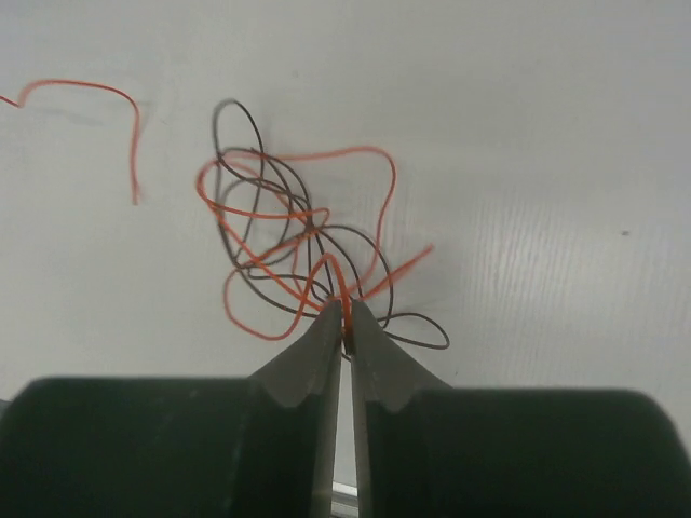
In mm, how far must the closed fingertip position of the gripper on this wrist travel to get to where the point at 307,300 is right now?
123

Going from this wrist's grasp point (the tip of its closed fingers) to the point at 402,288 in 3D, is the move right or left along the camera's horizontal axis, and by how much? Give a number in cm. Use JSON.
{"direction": "right", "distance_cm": 3.5}

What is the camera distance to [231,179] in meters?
0.28

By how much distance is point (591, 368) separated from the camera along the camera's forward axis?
234mm

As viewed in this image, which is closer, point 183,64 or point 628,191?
point 628,191

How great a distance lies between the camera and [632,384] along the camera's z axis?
0.753 feet

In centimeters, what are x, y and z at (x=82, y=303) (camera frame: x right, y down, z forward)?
(-19.6, 2.9, 31.0)

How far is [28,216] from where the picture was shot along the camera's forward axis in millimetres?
315

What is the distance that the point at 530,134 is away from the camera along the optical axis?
0.762 feet

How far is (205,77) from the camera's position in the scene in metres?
0.28

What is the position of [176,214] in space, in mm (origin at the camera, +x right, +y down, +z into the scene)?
(-116, -34, 287)

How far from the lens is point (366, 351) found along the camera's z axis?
0.319 ft

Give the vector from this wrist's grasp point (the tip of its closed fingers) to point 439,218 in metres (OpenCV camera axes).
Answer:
(0.056, -0.045, 0.098)

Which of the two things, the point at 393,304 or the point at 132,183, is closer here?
the point at 393,304

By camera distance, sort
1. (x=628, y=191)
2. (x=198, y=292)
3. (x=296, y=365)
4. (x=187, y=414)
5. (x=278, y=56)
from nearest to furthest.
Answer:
(x=187, y=414) < (x=296, y=365) < (x=628, y=191) < (x=278, y=56) < (x=198, y=292)

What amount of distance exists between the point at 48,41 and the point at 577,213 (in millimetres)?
374

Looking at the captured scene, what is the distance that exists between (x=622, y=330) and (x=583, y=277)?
35mm

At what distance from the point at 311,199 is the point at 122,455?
0.24 meters

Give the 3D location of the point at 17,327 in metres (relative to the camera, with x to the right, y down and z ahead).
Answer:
(-0.256, 0.049, 0.325)

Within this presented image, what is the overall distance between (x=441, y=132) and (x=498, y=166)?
0.04 meters

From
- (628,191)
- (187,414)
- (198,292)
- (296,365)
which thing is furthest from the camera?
(198,292)

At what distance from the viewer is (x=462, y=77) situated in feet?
0.78

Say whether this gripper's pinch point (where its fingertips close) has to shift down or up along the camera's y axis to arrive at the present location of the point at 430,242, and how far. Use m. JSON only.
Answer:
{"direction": "up", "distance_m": 0.031}

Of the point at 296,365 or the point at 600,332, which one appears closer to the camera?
the point at 296,365

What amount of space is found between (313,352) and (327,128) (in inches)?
7.59

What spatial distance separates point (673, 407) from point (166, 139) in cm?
34.5

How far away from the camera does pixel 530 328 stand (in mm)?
240
